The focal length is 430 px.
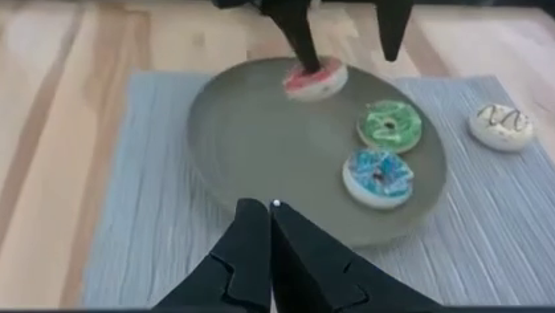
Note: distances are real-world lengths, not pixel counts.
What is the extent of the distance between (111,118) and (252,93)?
0.397 ft

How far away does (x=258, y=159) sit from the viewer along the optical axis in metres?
0.331

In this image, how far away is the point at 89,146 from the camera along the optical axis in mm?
319

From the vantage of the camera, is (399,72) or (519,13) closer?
(399,72)

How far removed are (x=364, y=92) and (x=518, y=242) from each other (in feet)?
0.531

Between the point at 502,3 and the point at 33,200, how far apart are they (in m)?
0.597

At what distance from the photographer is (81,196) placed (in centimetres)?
28.6

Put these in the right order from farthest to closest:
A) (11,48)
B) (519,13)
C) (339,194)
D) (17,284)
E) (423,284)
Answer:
1. (519,13)
2. (11,48)
3. (339,194)
4. (423,284)
5. (17,284)

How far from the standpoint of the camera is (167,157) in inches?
12.73

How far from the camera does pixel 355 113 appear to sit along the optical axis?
0.379 meters

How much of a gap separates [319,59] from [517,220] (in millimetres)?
184

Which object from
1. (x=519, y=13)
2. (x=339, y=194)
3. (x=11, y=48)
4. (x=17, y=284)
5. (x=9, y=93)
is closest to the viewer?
(x=17, y=284)

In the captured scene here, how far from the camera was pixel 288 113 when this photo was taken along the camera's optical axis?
37.1 cm

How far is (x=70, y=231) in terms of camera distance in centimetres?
26.8

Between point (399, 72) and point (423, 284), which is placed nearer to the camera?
point (423, 284)

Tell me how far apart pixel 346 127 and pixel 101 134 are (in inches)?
7.90

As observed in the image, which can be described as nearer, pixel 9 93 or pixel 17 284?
pixel 17 284

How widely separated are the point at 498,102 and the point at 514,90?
0.034 meters

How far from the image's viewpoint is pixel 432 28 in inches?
20.59

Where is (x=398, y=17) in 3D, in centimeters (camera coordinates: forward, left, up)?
(31.5, -8.5, 9.9)

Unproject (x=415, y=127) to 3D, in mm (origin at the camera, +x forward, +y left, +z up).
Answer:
(348, -106, 22)

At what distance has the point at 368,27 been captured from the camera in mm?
504

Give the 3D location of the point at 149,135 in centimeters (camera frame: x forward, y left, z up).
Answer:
(33.6, 10.3, 1.6)
